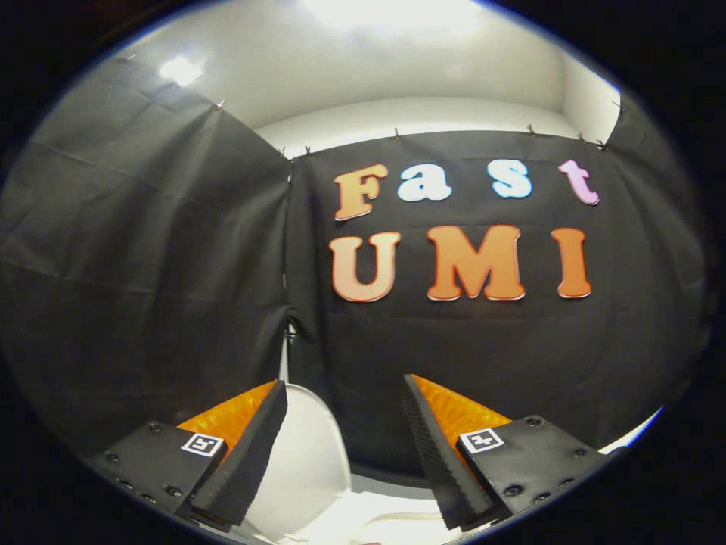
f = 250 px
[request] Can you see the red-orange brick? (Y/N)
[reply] N
[request] Where in the image can you see a white wall?
[reply] <415, 113>
